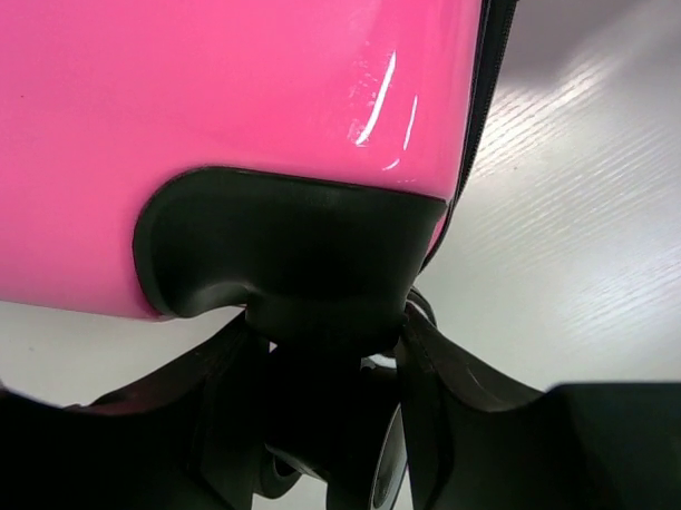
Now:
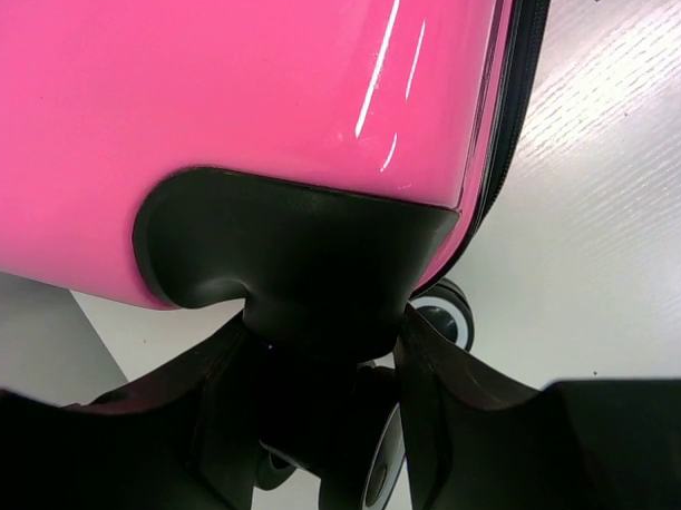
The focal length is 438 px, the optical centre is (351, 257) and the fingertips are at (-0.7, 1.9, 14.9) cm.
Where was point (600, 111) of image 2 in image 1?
[494, 163]
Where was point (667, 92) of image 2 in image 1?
[548, 154]
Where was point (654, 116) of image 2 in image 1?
[537, 172]
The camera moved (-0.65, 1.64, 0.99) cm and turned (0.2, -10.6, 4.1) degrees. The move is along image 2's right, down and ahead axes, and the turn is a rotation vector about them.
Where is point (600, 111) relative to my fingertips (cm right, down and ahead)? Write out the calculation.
Match in image 1: (494, 163)
Lens distortion: small
Corrected for the turn = (494, 163) rotated by (-0.2, 10.6, -4.1) degrees = (582, 143)
Shift in y = 143 - 111 = 32 px
Pixels from centre = 143 - 257 = -114 px
Depth = (focal length * move down - pixels from centre * move ahead) / shift = (438 * 1.64 - (-114) * 0.99) / 32 = (718.32 - (-112.86)) / 32 = 831.18 / 32 = 26.0 cm
Right of the camera ≈ 14.9 cm
Down from the camera ≈ -8.8 cm
Offset = (right, down, depth) - fingertips = (14.9, -8.8, 26.0) - (-0.7, 1.9, 14.9) = (15.6, -10.7, 11.1) cm
If I closed now, would that point be between the fingertips? no
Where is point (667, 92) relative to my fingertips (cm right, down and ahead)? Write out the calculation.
Match in image 1: (548, 154)
Lens distortion: small
Corrected for the turn = (548, 154) rotated by (-0.2, 10.6, -4.1) degrees = (646, 126)
Shift in y = 126 - 92 = 34 px
Pixels from centre = 126 - 257 = -131 px
Depth = (focal length * move down - pixels from centre * move ahead) / shift = (438 * 1.64 - (-131) * 0.99) / 34 = (718.32 - (-129.69)) / 34 = 848.01 / 34 = 24.9 cm
Right of the camera ≈ 18.2 cm
Down from the camera ≈ -9.5 cm
Offset = (right, down, depth) - fingertips = (18.2, -9.5, 24.9) - (-0.7, 1.9, 14.9) = (18.9, -11.4, 10.0) cm
If I closed now, would that point be between the fingertips? no
